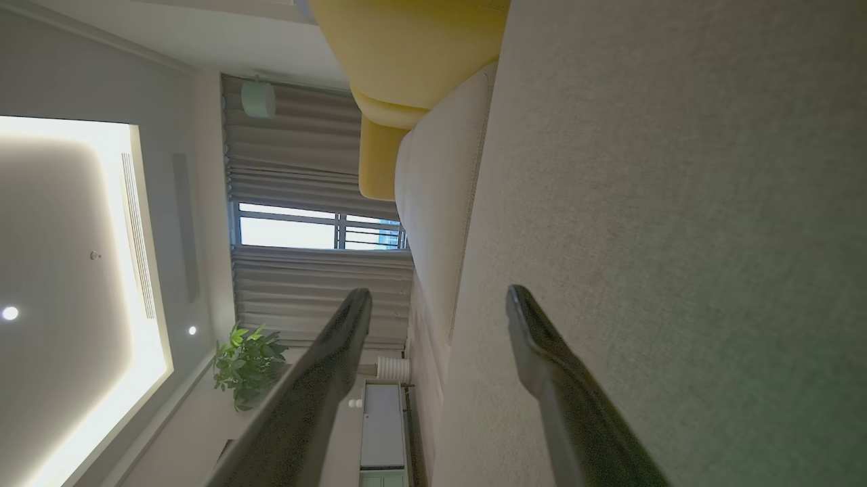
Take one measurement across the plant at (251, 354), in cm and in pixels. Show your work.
True size ~ 74.6 cm
Edge pixels: (221, 389), (271, 333)
Apparent size = sqrt((271 - 221)**2 + (389 - 333)**2) = 75 px
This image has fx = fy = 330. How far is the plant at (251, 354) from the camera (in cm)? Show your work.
Distance from the camera = focal length * true size / apparent size = 330 * 74.6 / 75 = 328.2 cm
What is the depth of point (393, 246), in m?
4.007
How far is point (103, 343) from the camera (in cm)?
233.5
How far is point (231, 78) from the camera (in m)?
3.129
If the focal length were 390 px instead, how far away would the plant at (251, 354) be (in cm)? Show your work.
Distance from the camera = focal length * true size / apparent size = 390 * 74.6 / 75 = 387.9 cm
